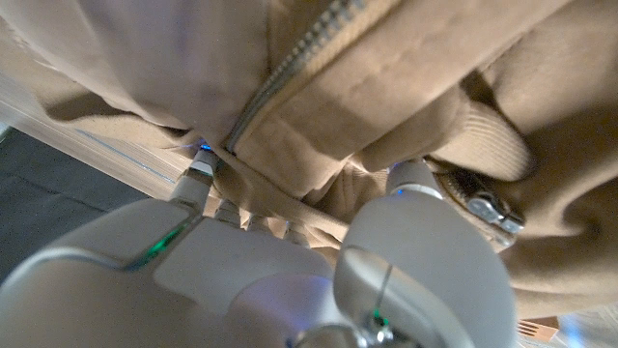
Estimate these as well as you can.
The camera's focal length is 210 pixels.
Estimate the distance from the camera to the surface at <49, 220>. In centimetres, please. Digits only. 58.6
